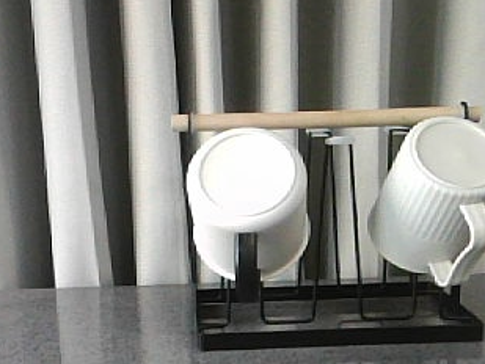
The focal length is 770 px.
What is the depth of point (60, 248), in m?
0.76
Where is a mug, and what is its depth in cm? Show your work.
Location: (429, 220)
Edge pixels: (410, 270), (478, 127)
Size in pixels = √((478 - 410)² + (270 - 127)²) = 158 px
Actual size ≈ 11.5 cm
Depth = focal length × actual size / size in pixels = 770 × 11.5 / 158 = 56.0 cm
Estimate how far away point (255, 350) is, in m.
0.58
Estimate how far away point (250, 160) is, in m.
0.54
